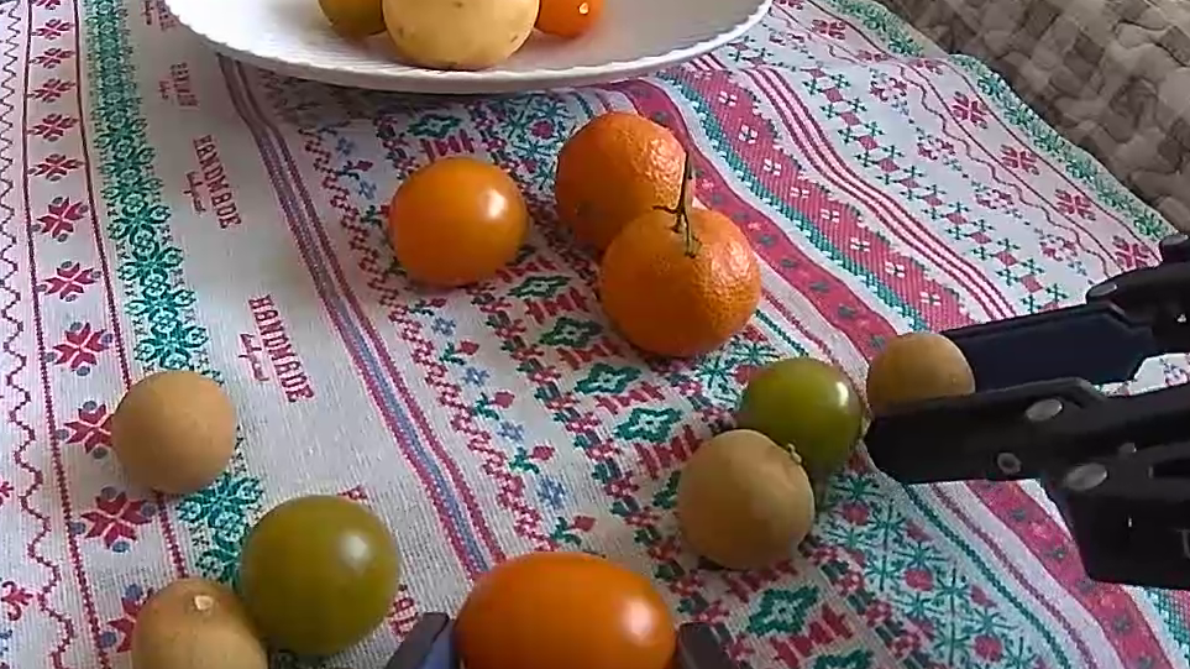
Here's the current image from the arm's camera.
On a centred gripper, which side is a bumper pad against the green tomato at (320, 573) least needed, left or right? right
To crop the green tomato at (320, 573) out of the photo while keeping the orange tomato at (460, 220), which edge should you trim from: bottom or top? bottom
